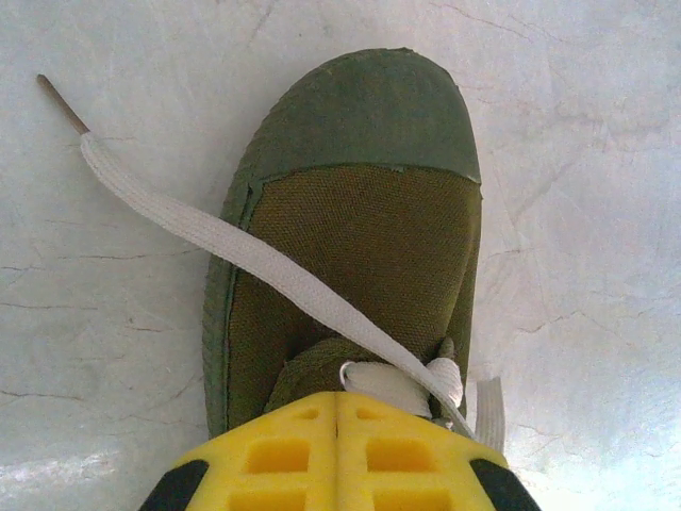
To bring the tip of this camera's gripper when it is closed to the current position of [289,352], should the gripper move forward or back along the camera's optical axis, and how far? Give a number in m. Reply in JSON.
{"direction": "forward", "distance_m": 0.030}

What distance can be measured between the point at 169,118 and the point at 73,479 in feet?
0.37

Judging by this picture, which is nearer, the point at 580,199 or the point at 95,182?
the point at 95,182

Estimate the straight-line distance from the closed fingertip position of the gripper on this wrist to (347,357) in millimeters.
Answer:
30

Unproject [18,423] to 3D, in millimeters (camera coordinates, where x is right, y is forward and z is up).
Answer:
(-87, 114, -46)

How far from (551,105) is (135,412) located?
9.79 inches

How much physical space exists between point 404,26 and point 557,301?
0.608 ft

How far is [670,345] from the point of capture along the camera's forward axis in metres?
0.37

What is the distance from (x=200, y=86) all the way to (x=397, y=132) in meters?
0.06

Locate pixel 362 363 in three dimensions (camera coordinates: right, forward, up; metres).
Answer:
(0.008, 0.122, -0.031)

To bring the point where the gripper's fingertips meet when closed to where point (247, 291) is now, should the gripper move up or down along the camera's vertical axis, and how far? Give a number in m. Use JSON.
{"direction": "up", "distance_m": 0.025}

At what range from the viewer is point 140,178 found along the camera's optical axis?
0.406 feet

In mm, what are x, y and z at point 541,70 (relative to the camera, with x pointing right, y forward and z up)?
(111, 222, 100)

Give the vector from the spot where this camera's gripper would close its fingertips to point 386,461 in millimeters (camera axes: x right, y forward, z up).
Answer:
(8, -20, 0)

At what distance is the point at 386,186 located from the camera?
0.417 ft

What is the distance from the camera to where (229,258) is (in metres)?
0.11

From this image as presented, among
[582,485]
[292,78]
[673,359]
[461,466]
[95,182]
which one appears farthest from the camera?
[673,359]

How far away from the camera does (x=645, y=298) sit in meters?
0.33

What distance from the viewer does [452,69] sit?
188mm

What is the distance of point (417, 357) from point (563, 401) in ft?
0.67

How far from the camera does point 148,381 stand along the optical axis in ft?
0.43

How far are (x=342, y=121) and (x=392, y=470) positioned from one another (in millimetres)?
93

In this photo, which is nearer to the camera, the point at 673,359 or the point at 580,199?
the point at 580,199

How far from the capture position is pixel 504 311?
0.749 feet

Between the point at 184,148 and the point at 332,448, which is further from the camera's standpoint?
the point at 184,148

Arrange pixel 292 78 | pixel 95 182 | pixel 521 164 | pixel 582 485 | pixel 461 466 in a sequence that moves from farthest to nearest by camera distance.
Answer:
pixel 582 485 → pixel 521 164 → pixel 292 78 → pixel 95 182 → pixel 461 466

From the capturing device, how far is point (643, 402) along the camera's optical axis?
0.35 metres
